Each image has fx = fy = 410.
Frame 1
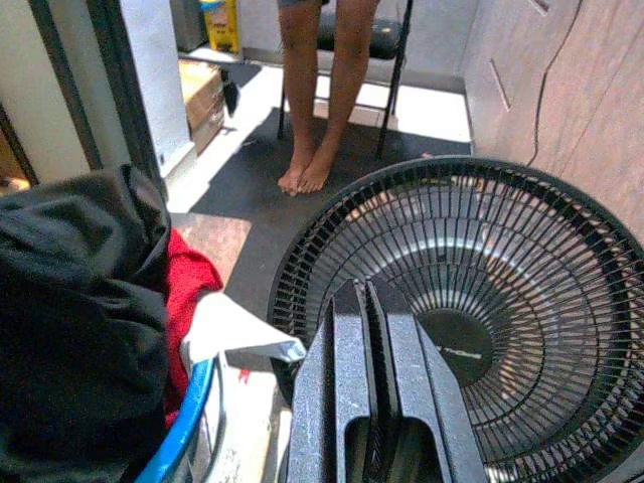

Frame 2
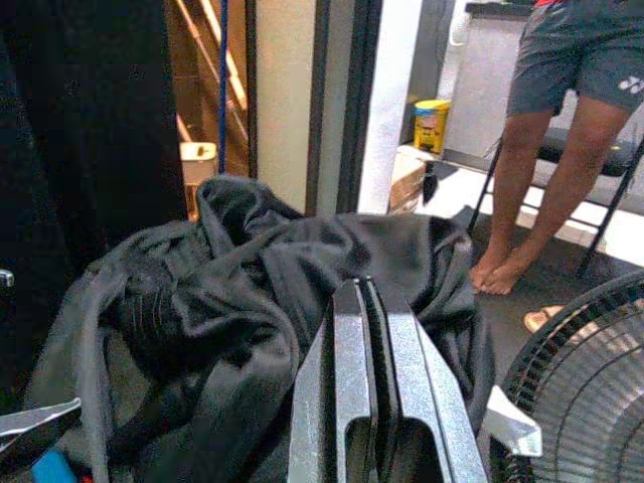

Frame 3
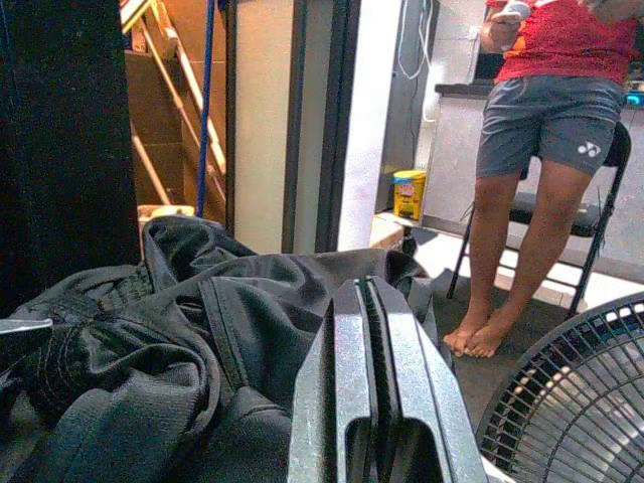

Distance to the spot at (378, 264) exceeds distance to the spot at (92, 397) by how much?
5.5 in
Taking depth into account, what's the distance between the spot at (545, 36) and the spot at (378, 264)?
44.4 in
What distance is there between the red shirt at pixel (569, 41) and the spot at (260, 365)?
48.9 in
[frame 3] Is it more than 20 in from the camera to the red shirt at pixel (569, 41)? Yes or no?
yes
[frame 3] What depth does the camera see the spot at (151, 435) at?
5.8 in
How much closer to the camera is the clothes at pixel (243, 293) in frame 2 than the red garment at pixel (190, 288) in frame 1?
3.1 in
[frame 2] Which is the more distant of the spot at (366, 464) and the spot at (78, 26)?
the spot at (78, 26)
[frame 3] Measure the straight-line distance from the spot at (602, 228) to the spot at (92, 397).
59.2 in
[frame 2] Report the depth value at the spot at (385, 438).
2.7 in
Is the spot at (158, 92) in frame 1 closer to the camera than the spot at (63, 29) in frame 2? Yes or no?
no
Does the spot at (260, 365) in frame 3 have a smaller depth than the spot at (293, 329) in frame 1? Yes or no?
yes
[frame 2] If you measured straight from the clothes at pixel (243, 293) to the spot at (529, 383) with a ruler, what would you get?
9.9 in
